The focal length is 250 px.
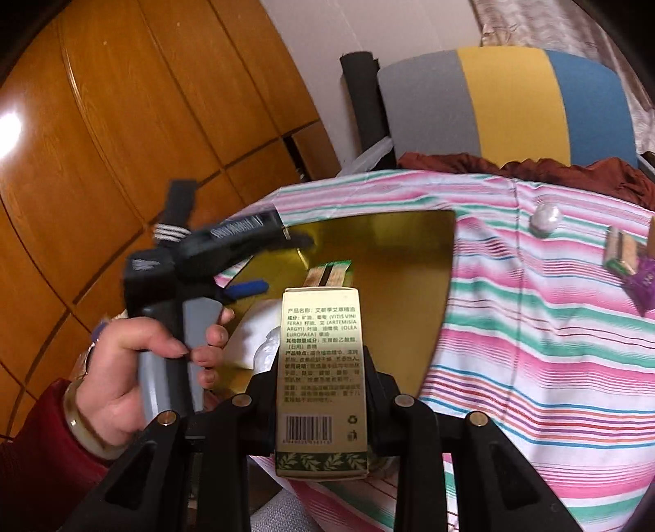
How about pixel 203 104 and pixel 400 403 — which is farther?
pixel 203 104

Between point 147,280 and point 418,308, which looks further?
point 418,308

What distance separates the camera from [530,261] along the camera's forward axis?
0.209 metres

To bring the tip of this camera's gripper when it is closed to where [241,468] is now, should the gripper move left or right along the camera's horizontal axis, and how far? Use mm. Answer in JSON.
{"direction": "left", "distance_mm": 22}

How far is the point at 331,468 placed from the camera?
6.4 centimetres

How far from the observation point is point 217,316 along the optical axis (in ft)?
0.597

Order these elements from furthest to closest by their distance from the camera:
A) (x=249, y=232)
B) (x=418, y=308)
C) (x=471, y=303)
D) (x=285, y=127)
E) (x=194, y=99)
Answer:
(x=285, y=127) → (x=194, y=99) → (x=418, y=308) → (x=471, y=303) → (x=249, y=232)

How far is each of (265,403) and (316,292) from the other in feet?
0.151

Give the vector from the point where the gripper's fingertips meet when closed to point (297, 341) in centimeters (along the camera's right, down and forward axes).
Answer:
(-1.0, -1.6, -4.1)

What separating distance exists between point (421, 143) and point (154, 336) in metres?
1.061

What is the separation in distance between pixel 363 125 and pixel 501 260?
1085mm

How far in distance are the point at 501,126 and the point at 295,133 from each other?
3.217 ft

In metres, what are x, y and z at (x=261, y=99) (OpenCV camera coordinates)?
(-0.287, -0.892, 0.936)

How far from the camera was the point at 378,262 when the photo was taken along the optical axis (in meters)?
0.319

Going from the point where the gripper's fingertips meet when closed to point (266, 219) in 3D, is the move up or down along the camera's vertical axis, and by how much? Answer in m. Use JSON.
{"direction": "up", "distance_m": 0.084}

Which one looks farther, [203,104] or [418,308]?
[203,104]

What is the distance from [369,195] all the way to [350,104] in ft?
3.428

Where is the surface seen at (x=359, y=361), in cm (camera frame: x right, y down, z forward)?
(1.3, 2.7, 8.5)

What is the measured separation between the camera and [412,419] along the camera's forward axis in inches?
2.58

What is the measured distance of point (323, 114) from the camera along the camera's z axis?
49.39 inches

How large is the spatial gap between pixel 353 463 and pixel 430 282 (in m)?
0.231

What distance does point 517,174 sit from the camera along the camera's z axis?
0.346m

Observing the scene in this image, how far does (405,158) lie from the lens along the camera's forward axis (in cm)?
53.9

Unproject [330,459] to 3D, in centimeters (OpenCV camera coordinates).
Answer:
(0.3, 5.5, 6.6)

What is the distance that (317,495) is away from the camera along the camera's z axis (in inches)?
5.40

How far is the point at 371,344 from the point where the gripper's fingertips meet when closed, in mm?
116

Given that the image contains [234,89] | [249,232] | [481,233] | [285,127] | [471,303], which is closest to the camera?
[249,232]
